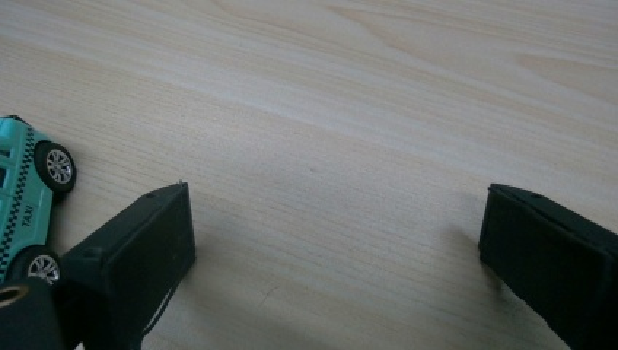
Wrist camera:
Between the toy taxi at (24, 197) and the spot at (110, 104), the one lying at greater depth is the spot at (110, 104).
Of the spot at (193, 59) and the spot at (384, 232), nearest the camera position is the spot at (384, 232).
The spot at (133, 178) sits 0.11 m from the camera.
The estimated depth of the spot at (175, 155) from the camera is 0.12 m.
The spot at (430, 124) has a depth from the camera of 0.12 m.
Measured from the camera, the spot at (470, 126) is 0.12 m away.
